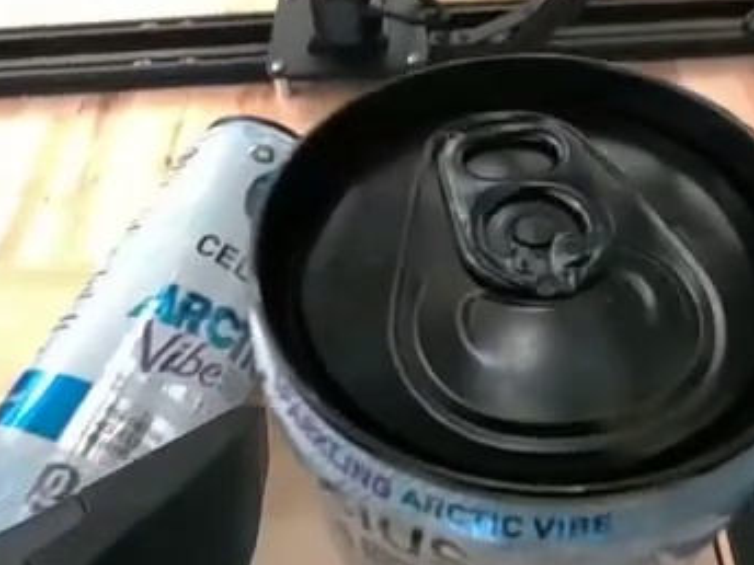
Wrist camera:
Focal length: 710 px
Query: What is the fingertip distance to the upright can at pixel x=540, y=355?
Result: The upright can at pixel x=540, y=355 is 3.7 cm away.
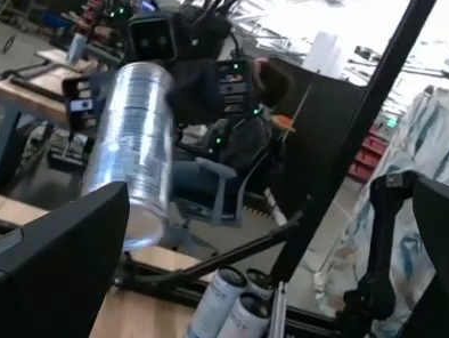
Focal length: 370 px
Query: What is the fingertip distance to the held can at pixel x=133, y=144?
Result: The held can at pixel x=133, y=144 is 13.9 cm away.
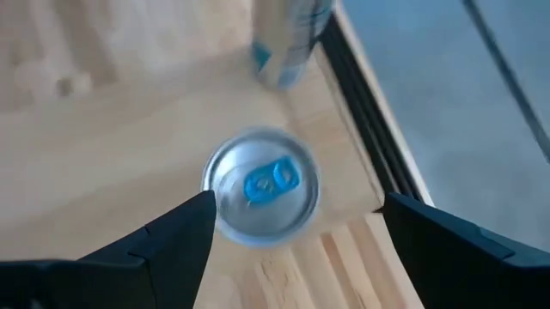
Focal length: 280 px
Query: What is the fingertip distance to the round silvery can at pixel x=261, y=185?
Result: The round silvery can at pixel x=261, y=185 is 2.4 cm away.
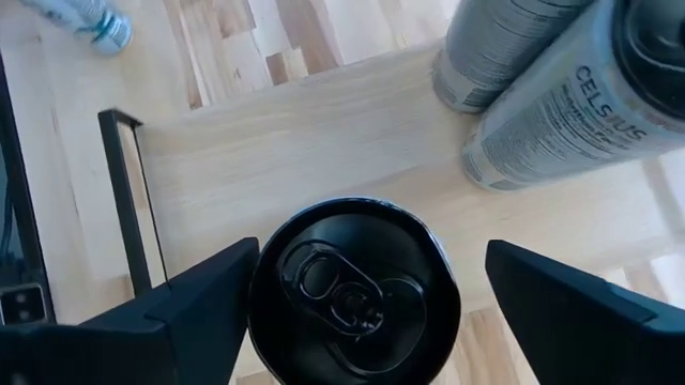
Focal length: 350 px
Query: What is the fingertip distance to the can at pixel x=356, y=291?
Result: The can at pixel x=356, y=291 is 2.5 cm away.
